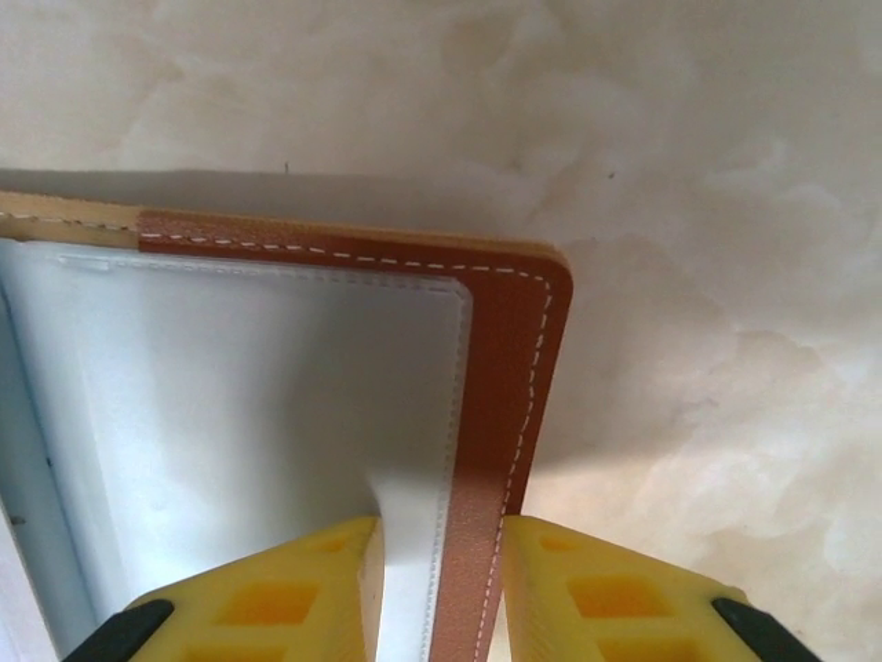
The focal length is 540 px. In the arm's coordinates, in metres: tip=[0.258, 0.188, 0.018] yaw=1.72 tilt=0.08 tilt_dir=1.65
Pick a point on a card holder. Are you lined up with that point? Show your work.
Card holder: at (234, 385)
Where the gripper would land: (443, 529)
Error right in the picture ~ -0.032 m
Error up in the picture ~ 0.030 m
Picture right, in the arm's axes = (cos(yaw), sin(yaw)) = (cos(1.72), sin(1.72)) = (-0.149, 0.989)
Picture up, in the arm's axes = (-sin(yaw), cos(yaw)) = (-0.989, -0.149)
Move = error right * picture right + error up * picture up = -0.032 * (-0.149, 0.989) + 0.030 * (-0.989, -0.149) = (-0.025, -0.036) m
New position = tip + move = (0.258, 0.188) + (-0.025, -0.036) = (0.233, 0.152) m
Distance to move = sqrt((-0.025)**2 + (-0.036)**2) = 0.044 m
Lined up (within 0.02 m)? 0.044 >= 0.02, so no
